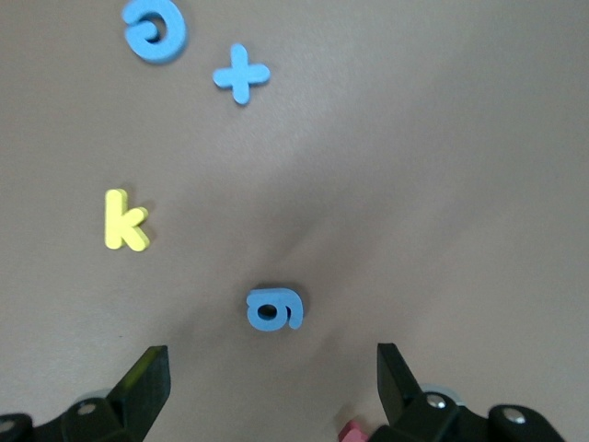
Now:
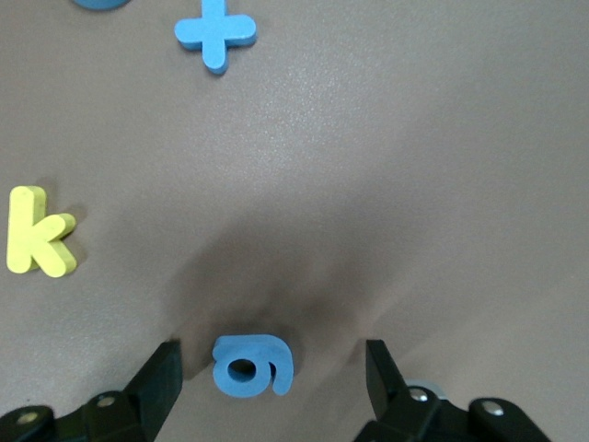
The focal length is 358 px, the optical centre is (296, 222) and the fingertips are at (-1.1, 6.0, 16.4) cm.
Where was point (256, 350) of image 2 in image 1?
[277, 298]
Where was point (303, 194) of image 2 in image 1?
[306, 188]
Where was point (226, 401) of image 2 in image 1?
[257, 334]
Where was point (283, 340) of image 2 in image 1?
[295, 291]
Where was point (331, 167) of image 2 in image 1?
[326, 168]
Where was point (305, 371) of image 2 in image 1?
[311, 313]
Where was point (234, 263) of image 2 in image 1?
[259, 238]
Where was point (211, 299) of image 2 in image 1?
[243, 264]
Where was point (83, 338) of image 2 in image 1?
[155, 293]
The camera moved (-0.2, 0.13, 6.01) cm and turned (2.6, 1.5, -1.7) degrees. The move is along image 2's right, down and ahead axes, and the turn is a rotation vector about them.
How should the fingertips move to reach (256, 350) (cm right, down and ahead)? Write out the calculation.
In image 1: (277, 298)
Lens distortion: small
With the camera's turn undone = (277, 298) rotated by (-2.6, -1.5, 1.7) degrees = (265, 315)
Parallax in y = 315 − 350 = -35 px
Pixels from centre = 315 − 222 = 93 px
Depth = (focal length × move down − pixels from centre × move ahead) / parallax = (358 × 0.13 − 93 × 6.01) / (-35) = (46.54 − 558.93) / (-35) = -512.39 / (-35) = 14.6 cm
Right of the camera = (x − centre x) × depth / focal length = (256 − 296) × 14.6 / 358 = -1.6 cm
Down from the camera = (y − centre y) × depth / focal length = (350 − 222) × 14.6 / 358 = 5.2 cm
Offset = (right, down, depth) − fingertips = (-1.6, 5.2, 14.6) − (-1.1, 6.0, 16.4) = (-0.5, -0.8, -1.8) cm
Would the fingertips close on that exact spot? yes
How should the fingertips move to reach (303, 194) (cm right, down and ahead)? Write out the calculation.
In image 1: (306, 188)
Lens distortion: small
With the camera's turn undone = (306, 188) rotated by (-2.6, -1.5, 1.7) degrees = (297, 205)
Parallax in y = 205 − 194 = 11 px
Pixels from centre = 205 − 222 = -17 px
Depth = (focal length × move down − pixels from centre × move ahead) / parallax = (358 × 0.13 − (-17) × 6.01) / 11 = (46.54 − (-102.17)) / 11 = 148.71 / 11 = 13.5 cm
Right of the camera = (x − centre x) × depth / focal length = (303 − 296) × 13.5 / 358 = 0.3 cm
Down from the camera = (y − centre y) × depth / focal length = (194 − 222) × 13.5 / 358 = -1.1 cm
Offset = (right, down, depth) − fingertips = (0.3, -1.1, 13.5) − (-1.1, 6.0, 16.4) = (1.4, -7.1, -2.9) cm
Would the fingertips close on that exact spot? no
